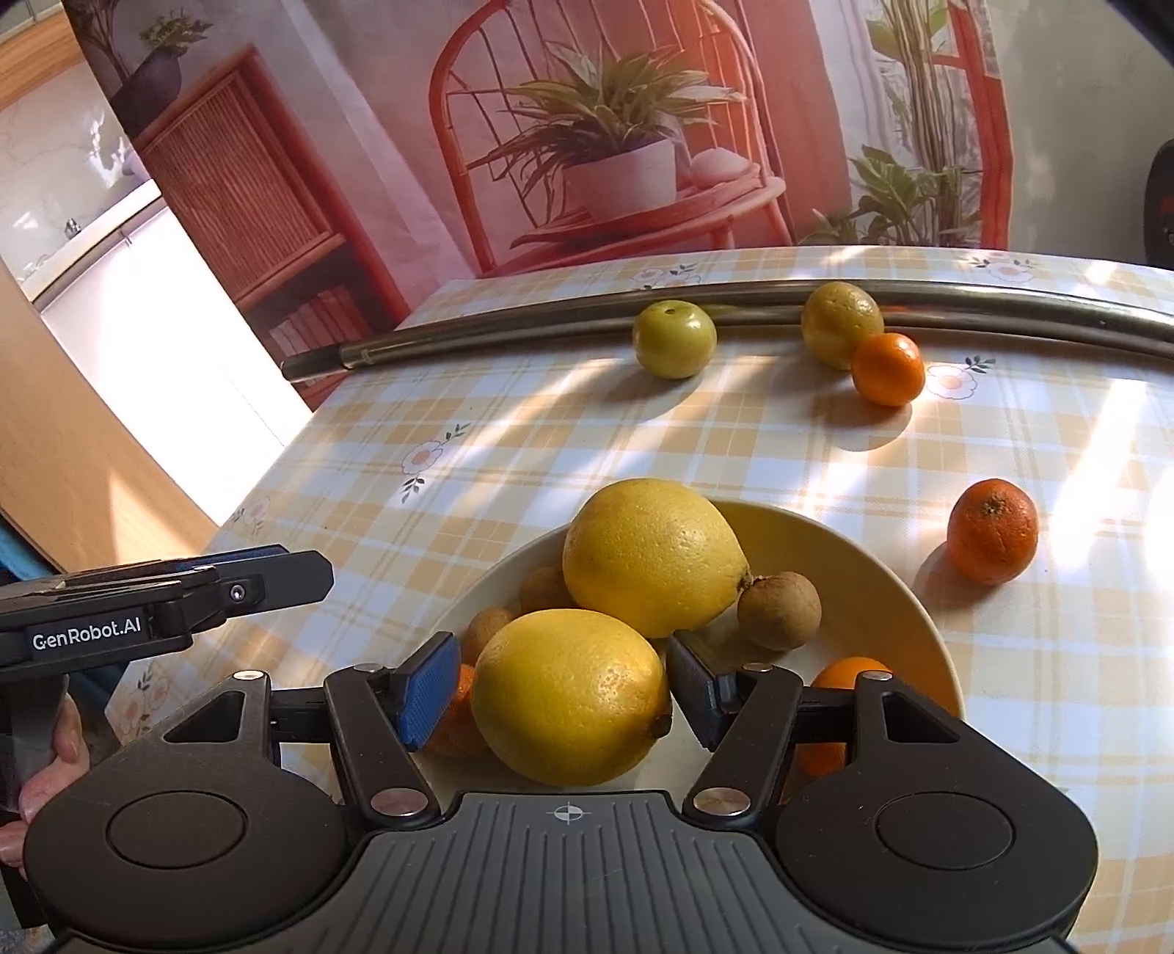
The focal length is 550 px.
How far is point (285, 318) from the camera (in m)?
0.615
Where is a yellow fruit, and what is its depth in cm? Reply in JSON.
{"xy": [569, 687], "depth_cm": 11.9}
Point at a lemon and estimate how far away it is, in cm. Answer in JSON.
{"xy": [841, 312], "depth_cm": 23.4}
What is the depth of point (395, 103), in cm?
46.9
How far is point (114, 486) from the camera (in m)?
0.831
